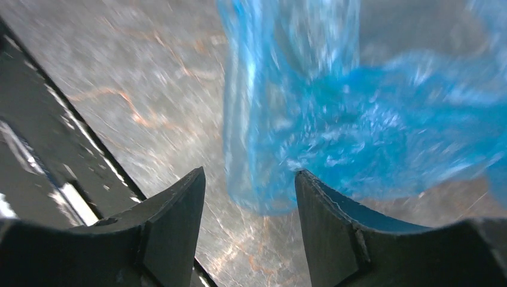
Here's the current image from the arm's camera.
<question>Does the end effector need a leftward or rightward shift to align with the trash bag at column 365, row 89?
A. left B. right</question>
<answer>B. right</answer>
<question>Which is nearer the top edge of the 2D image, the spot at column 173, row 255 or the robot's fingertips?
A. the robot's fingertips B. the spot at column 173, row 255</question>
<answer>A. the robot's fingertips</answer>
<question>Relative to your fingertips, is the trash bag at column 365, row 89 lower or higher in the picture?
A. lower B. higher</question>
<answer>B. higher</answer>
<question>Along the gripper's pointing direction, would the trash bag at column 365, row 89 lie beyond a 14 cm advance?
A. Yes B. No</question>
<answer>B. No</answer>
